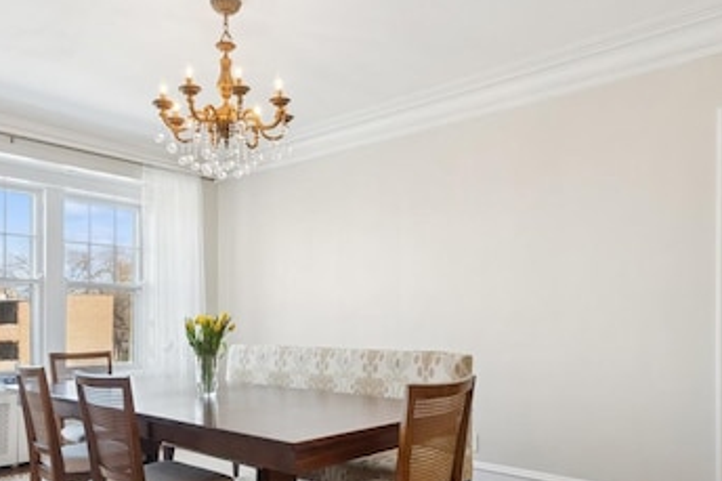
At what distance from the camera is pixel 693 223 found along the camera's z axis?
3.42 m

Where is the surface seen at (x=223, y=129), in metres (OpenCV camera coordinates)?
(-0.66, -0.51, 2.95)

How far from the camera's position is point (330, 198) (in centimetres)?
510

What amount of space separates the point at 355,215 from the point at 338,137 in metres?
0.64

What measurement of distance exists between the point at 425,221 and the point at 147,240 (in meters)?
2.46

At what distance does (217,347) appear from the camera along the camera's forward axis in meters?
2.95

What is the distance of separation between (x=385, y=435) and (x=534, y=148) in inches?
96.1

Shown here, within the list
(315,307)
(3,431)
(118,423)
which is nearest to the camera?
(118,423)

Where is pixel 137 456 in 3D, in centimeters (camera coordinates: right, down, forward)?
(-83, 80, 213)

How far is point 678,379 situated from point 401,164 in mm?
2314

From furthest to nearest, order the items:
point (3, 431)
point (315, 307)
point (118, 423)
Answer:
point (315, 307), point (3, 431), point (118, 423)

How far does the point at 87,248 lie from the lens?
5052 mm

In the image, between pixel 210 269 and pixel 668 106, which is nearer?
pixel 668 106

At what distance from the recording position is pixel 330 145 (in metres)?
5.11

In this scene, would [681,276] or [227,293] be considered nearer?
[681,276]

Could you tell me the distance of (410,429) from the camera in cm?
185

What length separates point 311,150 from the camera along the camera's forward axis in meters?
5.23

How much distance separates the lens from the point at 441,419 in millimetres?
1994

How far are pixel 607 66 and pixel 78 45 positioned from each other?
297cm

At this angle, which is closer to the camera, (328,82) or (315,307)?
(328,82)

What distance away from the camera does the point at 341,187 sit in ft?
16.5

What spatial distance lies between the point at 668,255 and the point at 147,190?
4014 millimetres

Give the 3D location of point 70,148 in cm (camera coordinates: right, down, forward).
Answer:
(-232, -72, 486)
